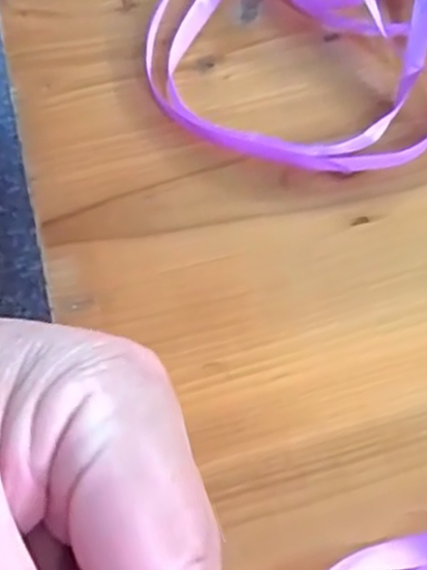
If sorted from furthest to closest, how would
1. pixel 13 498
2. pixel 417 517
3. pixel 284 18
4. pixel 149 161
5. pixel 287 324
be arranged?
1. pixel 284 18
2. pixel 149 161
3. pixel 287 324
4. pixel 417 517
5. pixel 13 498

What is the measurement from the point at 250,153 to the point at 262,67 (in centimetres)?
5.2

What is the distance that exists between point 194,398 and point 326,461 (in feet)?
0.17

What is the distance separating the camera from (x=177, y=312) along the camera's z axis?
290mm

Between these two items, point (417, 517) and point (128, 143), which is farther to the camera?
point (128, 143)

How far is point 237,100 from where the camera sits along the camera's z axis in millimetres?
331

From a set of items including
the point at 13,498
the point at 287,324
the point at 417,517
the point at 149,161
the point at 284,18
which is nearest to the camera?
the point at 13,498

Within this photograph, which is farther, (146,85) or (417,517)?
(146,85)

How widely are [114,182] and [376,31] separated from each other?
14.6 centimetres

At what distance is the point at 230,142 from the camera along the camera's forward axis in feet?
1.03

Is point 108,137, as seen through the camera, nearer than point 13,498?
No

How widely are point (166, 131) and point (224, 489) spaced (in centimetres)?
15.4

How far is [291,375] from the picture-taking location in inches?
10.97

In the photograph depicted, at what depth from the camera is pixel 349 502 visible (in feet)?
0.85

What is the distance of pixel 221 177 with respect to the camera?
12.46 inches

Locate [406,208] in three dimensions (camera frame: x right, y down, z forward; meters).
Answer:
(0.081, -0.032, 0.306)

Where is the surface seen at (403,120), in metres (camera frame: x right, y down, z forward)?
(0.085, -0.073, 0.324)

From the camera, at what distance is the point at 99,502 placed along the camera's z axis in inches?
4.67

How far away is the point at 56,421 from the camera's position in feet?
0.41

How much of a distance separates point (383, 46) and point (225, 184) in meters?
0.11

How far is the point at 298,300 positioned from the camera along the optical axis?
291mm

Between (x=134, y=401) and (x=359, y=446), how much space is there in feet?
0.51

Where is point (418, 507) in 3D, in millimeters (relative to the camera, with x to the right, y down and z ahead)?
(70, 75, 257)
